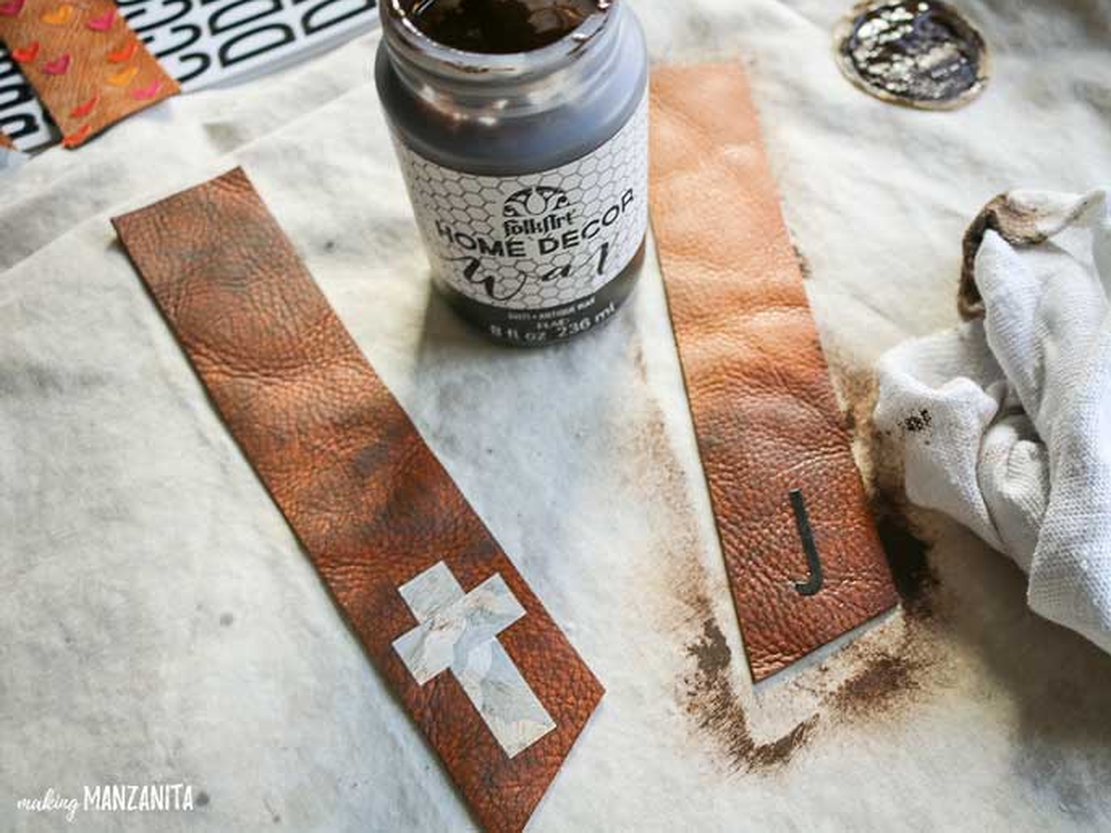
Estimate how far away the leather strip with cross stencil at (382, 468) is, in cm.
37.3
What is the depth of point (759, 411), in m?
0.389
